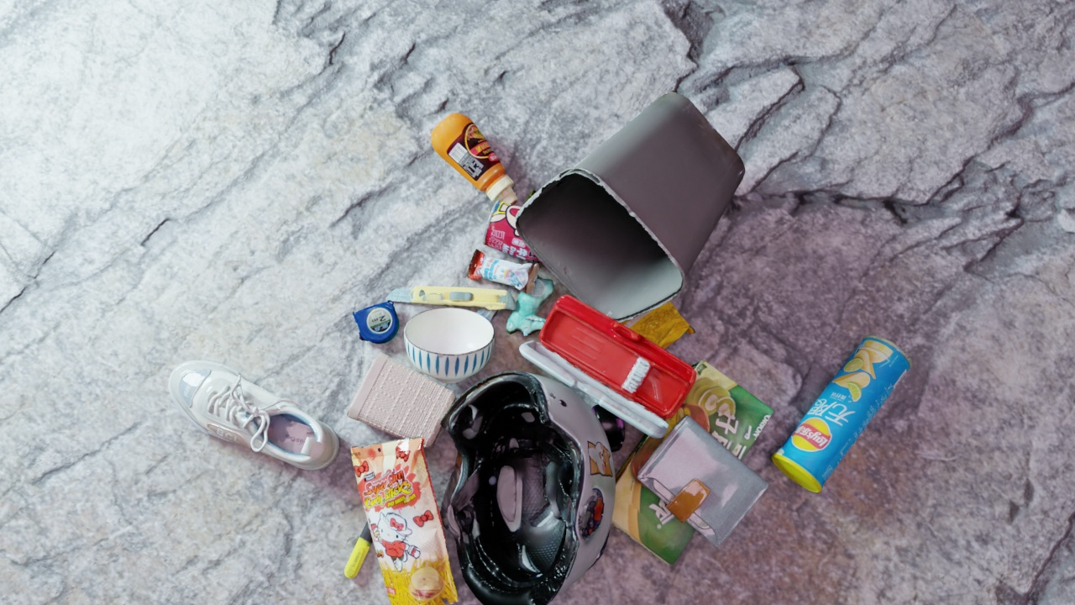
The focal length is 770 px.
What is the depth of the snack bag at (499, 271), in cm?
104.6
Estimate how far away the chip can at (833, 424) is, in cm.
100.0
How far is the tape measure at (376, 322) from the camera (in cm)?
104.0
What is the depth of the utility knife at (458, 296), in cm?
104.8
